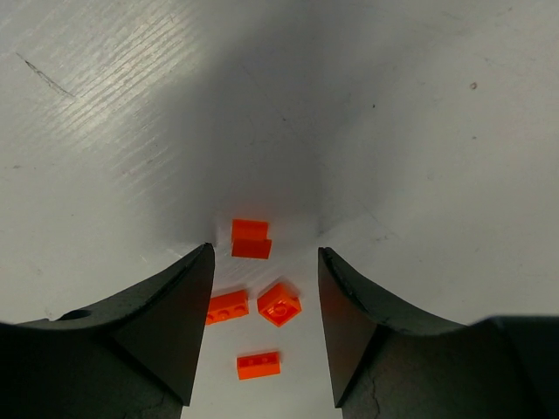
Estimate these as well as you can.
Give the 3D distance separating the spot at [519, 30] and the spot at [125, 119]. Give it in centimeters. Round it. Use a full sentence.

The direct distance between the spot at [519, 30] and the spot at [125, 119] works out to 15 cm.

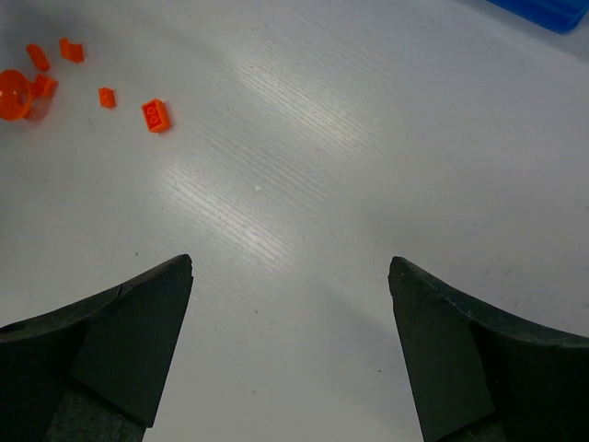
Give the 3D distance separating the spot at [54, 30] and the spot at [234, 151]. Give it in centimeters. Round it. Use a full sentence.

The direct distance between the spot at [54, 30] and the spot at [234, 151] works out to 22 cm.

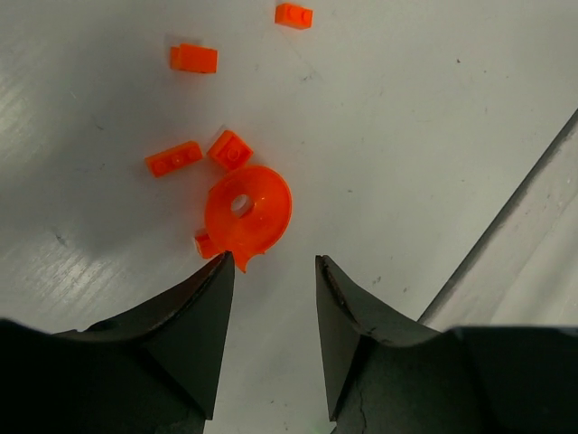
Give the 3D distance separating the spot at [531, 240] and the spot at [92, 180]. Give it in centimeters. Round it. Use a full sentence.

The direct distance between the spot at [531, 240] and the spot at [92, 180] works out to 43 cm.

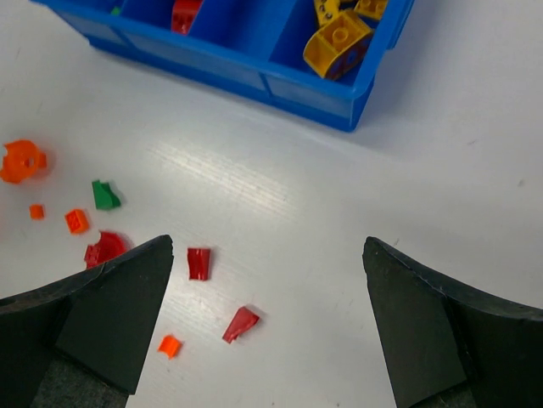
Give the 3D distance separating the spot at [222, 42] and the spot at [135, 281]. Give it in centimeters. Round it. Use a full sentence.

The direct distance between the spot at [222, 42] and the spot at [135, 281] works out to 31 cm.

